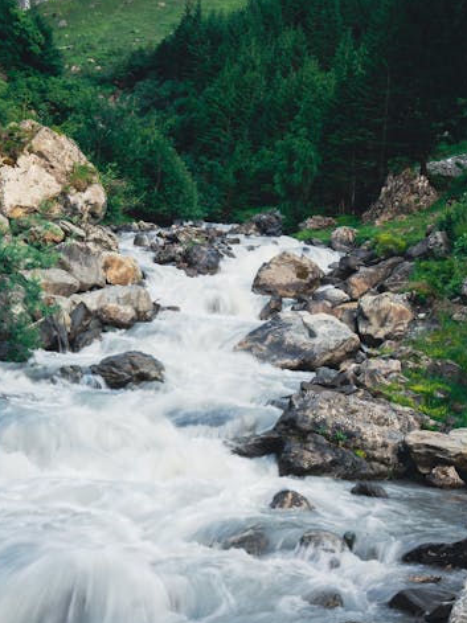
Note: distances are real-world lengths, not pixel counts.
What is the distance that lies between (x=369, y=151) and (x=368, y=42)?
23558 mm

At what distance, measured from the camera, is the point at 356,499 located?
48.8 ft

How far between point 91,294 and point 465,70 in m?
33.2

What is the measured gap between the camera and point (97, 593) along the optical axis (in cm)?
1149

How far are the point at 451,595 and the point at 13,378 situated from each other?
46.9 feet

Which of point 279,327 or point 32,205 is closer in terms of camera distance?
point 279,327

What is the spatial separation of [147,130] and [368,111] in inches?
819

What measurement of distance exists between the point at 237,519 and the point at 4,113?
99.2 feet

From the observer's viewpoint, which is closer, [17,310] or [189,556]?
[189,556]

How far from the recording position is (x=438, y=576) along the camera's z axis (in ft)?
38.6

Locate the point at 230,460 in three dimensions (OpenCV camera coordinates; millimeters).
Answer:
(-62, 3345, 17026)

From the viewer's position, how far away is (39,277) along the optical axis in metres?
27.7

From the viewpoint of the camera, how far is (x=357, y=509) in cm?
1435

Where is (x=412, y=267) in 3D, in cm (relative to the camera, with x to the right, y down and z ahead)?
(694, -177, 2815)

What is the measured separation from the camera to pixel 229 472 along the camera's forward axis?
54.4 feet

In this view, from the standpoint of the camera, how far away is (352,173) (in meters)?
53.4

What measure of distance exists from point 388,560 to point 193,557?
128 inches

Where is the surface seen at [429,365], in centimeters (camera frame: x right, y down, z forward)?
(551, 146, 2074)

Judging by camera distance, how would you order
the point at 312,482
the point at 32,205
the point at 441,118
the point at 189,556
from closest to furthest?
the point at 189,556, the point at 312,482, the point at 32,205, the point at 441,118

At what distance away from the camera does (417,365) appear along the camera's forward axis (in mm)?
20943

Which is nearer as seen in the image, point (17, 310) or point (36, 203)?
point (17, 310)

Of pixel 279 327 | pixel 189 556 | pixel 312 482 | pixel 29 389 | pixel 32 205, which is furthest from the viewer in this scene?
pixel 32 205

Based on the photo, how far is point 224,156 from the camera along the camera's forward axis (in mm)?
75963
